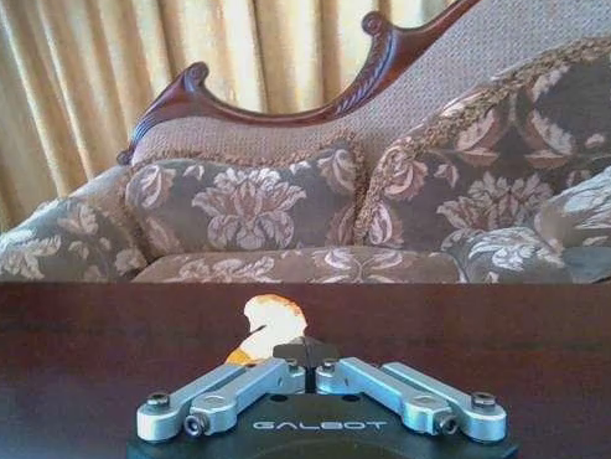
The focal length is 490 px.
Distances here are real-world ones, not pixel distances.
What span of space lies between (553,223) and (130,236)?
42.25 inches

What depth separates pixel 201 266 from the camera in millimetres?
1288

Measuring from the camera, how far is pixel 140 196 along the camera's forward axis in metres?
1.38

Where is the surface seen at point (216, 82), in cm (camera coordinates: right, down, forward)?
(-38.2, -62.7, 206.5)

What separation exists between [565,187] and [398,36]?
620mm

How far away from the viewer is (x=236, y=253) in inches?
52.71

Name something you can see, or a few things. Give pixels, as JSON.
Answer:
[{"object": "small orange-white scrap", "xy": [270, 323]}]

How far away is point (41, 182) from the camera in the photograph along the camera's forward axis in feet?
7.83

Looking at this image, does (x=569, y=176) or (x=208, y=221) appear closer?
(x=569, y=176)

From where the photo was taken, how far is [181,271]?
4.176 feet

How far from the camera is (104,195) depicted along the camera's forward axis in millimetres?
1419

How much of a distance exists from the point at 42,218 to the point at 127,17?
3.729 ft

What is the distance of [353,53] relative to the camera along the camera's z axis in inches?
75.51

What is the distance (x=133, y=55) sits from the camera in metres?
2.07

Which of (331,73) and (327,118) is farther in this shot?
(331,73)

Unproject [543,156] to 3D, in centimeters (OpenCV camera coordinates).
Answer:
(55.4, -16.9, 116.1)

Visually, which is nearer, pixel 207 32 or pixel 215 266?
pixel 215 266

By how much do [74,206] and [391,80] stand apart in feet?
3.21
